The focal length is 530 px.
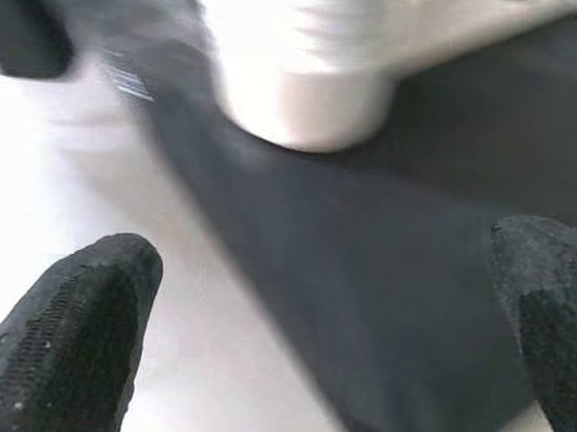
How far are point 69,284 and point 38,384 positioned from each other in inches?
0.66

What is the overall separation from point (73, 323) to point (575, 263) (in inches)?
2.76

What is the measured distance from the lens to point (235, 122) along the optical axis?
257 mm

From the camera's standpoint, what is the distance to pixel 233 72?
229mm

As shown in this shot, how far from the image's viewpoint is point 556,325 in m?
0.08

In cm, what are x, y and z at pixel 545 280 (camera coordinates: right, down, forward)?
(3.9, 1.0, 8.1)

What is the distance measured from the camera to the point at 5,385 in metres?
0.06

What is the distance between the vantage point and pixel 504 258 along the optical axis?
94 mm

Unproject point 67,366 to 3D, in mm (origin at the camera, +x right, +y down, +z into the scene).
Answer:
(-28, 19, 67)

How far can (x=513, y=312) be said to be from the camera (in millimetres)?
91

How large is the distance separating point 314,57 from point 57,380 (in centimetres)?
16.9

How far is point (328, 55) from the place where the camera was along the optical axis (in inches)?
8.13

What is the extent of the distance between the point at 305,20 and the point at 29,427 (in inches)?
6.64

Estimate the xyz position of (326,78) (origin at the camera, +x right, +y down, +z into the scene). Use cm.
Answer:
(1.6, -5.6, 21.5)

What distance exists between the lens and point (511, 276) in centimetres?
9.2

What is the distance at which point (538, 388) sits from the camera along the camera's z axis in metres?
0.09
